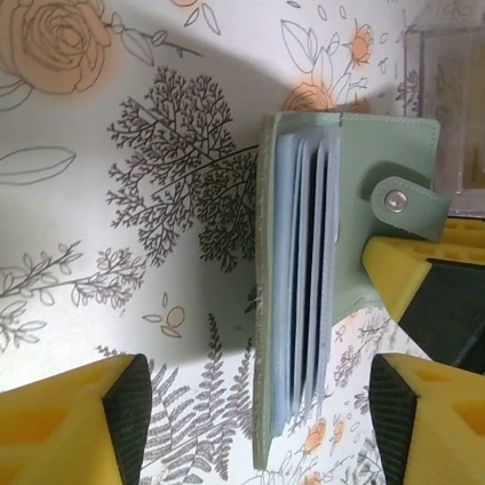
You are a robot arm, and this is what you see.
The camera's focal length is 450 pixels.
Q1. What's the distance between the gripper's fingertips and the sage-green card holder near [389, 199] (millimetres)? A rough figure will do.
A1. 137mm

